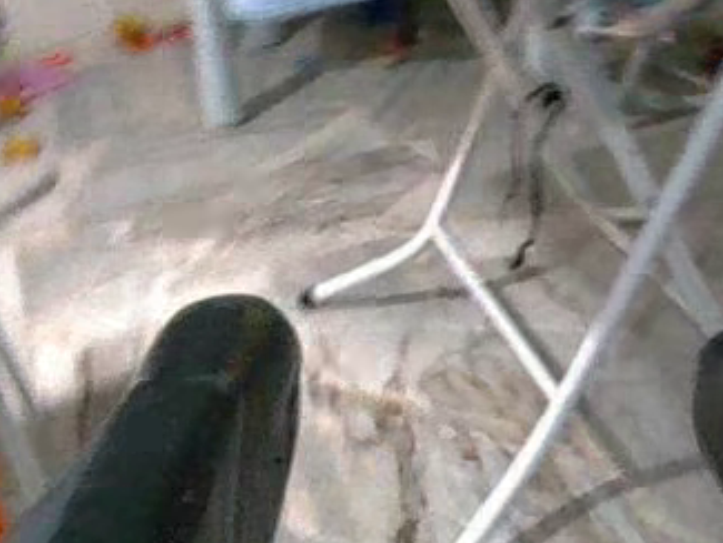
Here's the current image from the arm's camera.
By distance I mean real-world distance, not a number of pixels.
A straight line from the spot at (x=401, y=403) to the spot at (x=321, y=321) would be 21 cm long.
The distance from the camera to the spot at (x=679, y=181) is 82 cm.
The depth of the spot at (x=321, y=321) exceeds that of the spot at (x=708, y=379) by 122 cm.
